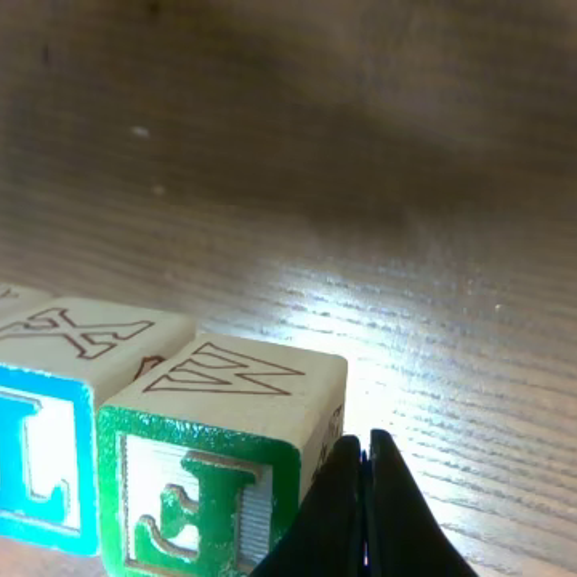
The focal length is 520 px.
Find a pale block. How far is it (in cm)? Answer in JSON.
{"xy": [20, 379], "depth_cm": 9.1}
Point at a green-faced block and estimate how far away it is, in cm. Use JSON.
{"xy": [218, 431], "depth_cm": 8.5}
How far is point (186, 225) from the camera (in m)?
0.158
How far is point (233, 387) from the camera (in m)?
0.099
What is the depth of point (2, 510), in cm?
9.7
